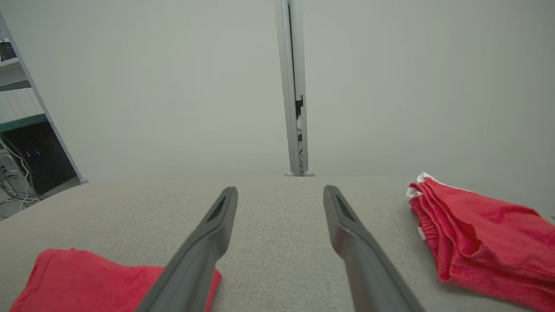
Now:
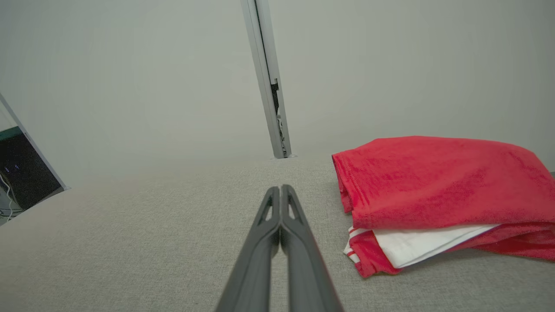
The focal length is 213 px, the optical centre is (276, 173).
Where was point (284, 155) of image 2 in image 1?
[301, 172]
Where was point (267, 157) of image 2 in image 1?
[283, 173]
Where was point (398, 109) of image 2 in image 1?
[423, 136]
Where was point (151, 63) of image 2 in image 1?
[180, 69]
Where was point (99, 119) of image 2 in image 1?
[124, 117]
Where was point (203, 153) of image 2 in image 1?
[220, 160]
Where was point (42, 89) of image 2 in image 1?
[73, 83]
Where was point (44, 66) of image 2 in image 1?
[77, 61]
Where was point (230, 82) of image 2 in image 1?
[255, 94]
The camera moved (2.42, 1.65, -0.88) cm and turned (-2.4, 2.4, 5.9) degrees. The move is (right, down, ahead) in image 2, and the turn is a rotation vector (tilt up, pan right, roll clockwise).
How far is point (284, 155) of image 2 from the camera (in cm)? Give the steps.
In image 1: (301, 172)
Lens distortion: small
With the camera's turn undone = (301, 172) rotated by (2.4, -2.4, -5.9) degrees = (291, 161)
Disparity in x = 291 - 284 = 7 px, too small to triangulate
Depth by eye: about 78.6 cm
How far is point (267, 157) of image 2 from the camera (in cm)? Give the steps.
In image 1: (283, 173)
Lens distortion: small
With the camera's turn undone = (283, 173) rotated by (2.4, -2.4, -5.9) degrees = (274, 164)
Disparity in x = 274 - 267 = 7 px, too small to triangulate
Depth by eye: about 78.0 cm
